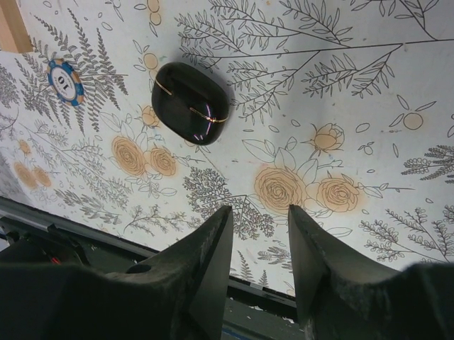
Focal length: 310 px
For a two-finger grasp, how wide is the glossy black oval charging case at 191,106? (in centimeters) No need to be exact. 5 centimeters.
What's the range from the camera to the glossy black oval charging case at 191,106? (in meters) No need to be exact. 0.19 meters.
